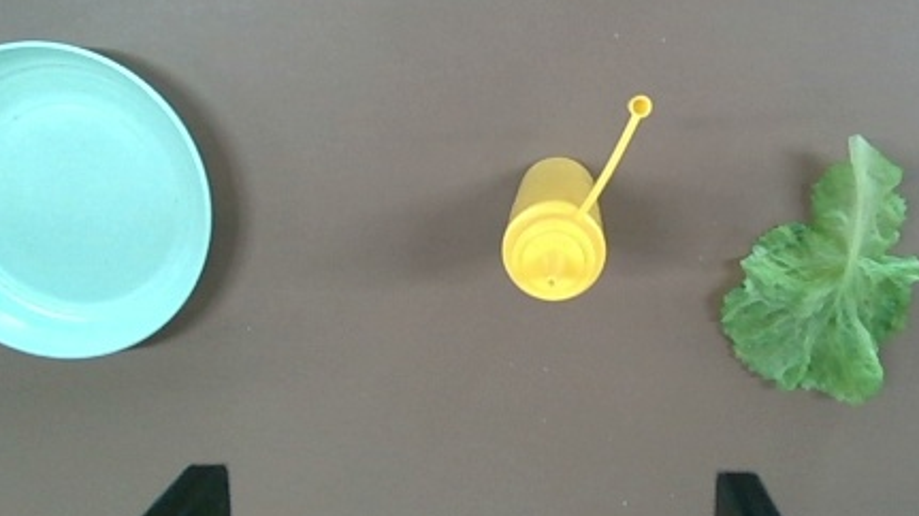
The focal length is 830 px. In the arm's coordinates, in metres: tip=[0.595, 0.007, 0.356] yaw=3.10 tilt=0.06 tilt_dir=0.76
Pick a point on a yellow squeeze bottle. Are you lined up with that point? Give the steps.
Yellow squeeze bottle: at (555, 233)
Where the gripper would land: (523, 249)
Gap right in the image ≈ 0.015 m
Gap up in the image ≈ 0.008 m
Image right, in the arm's axes = (cos(yaw), sin(yaw)) = (cos(3.10), sin(3.10)) = (-0.999, 0.042)
Image up, in the arm's axes = (-sin(yaw), cos(yaw)) = (-0.042, -0.999)
Move = gap right × image right + gap up × image up = 0.015 × (-0.999, 0.042) + 0.008 × (-0.042, -0.999) = (-0.015, -0.007) m
Target = tip + move = (0.595, 0.007) + (-0.015, -0.007) = (0.580, 0.000) m
Distance to move = √((-0.015)² + (-0.007)²) = 0.017 m
Lined up (within 0.02 m)? 0.017 < 0.02, so yes
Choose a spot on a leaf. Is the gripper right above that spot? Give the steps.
Leaf: at (824, 291)
Where the gripper would land: (523, 249)
Gap right in the image ≈ 0.178 m
Gap up in the image ≈ -0.058 m
Image right, in the arm's axes = (cos(yaw), sin(yaw)) = (cos(3.10), sin(3.10)) = (-0.999, 0.042)
Image up, in the arm's axes = (-sin(yaw), cos(yaw)) = (-0.042, -0.999)
Move = gap right × image right + gap up × image up = 0.178 × (-0.999, 0.042) + (-0.058) × (-0.042, -0.999) = (-0.175, 0.065) m
Target = tip + move = (0.595, 0.007) + (-0.175, 0.065) = (0.420, 0.072) m
Distance to move = √((-0.175)² + 0.065²) = 0.187 m
Lined up (within 0.02 m)? 0.187 ≥ 0.02, so no
